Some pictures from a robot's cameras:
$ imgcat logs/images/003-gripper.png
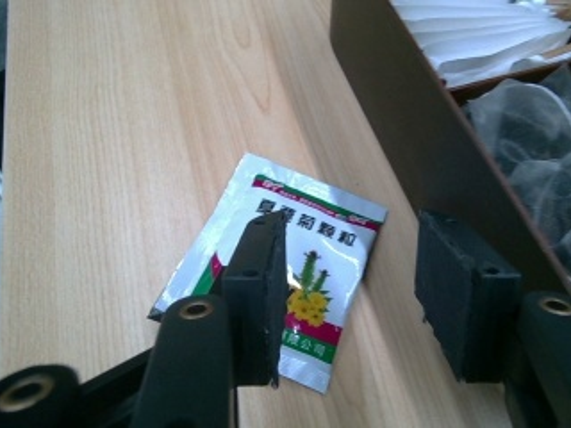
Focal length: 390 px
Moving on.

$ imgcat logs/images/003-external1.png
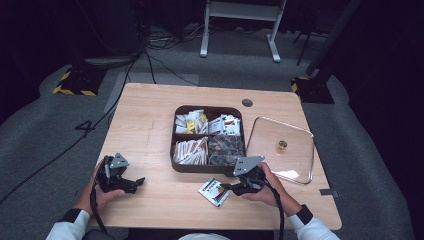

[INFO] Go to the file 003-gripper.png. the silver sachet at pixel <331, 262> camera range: 154 millimeters
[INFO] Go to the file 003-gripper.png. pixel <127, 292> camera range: 161 millimeters
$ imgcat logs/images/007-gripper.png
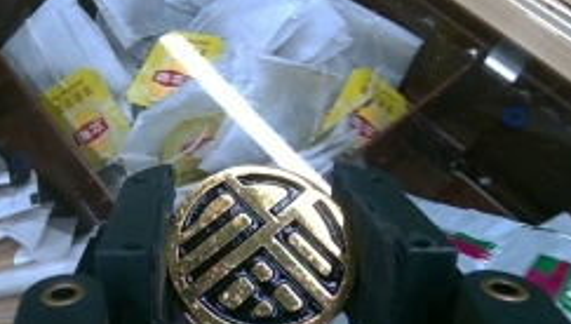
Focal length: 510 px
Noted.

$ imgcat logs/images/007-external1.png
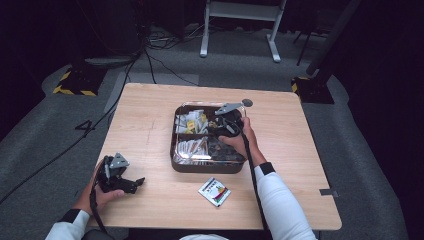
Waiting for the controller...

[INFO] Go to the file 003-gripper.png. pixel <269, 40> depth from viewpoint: 223 millimeters
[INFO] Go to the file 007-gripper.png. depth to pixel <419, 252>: 74 millimeters
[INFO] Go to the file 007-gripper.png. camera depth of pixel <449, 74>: 190 millimeters
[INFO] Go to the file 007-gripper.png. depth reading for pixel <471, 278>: 74 millimeters
